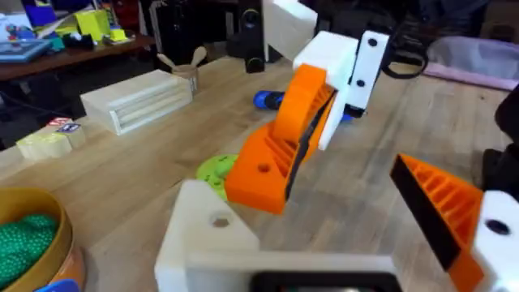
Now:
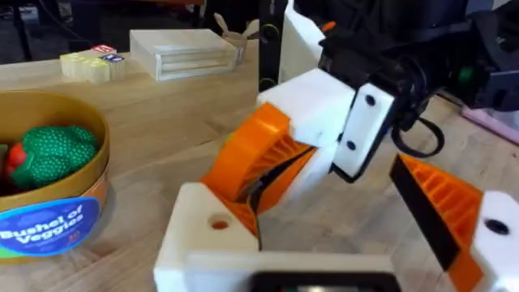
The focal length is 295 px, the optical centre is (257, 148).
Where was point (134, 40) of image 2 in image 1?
[87, 104]
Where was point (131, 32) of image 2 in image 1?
[81, 96]
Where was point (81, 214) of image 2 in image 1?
out of view
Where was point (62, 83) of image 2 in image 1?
[25, 166]
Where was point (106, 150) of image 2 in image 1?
[67, 229]
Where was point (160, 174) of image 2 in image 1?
[138, 229]
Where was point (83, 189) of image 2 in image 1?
[50, 275]
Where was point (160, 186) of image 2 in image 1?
[140, 242]
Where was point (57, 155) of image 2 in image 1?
[15, 252]
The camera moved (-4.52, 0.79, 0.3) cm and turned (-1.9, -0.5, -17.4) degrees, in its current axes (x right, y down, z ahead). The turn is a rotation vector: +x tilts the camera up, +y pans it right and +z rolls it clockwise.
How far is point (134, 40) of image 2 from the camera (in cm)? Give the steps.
In image 1: (87, 104)
Lens distortion: small
Corrected for the turn = (87, 104) rotated by (1.9, 0.5, 17.4) degrees = (111, 46)
Shift in x = 111 - 134 = -23 px
Pixels from centre = 111 - 257 = -146 px
Depth = (focal length * move right - pixels from centre * move ahead) / shift = (295 * (-4.52) - (-146) * 0.3) / (-23) = (-1333.4 - (-43.8)) / (-23) = -1289.6 / (-23) = 56.1 cm
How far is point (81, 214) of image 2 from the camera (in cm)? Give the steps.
In image 1: out of view, so can't triangulate
Depth ≈ 24.5 cm
